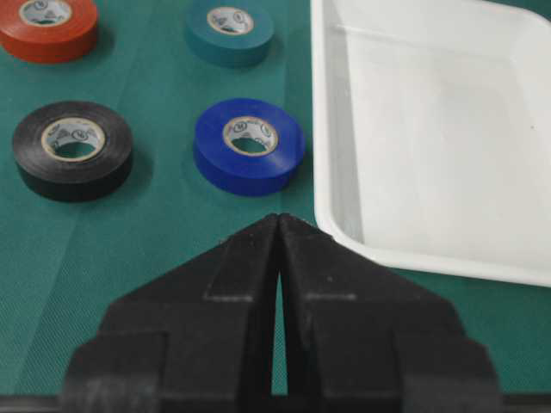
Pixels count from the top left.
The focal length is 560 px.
Depth comparison between the point at <505, 318> and the point at <527, 224>: which is farther?
point at <527, 224>
Is distance camera to the blue roll at <250, 145> smaller than 70 centimetres?
Yep.
Measure the point at <124, 195> to the blue roll at <250, 145>, straight line. Answer in cm. Number only.
9.6
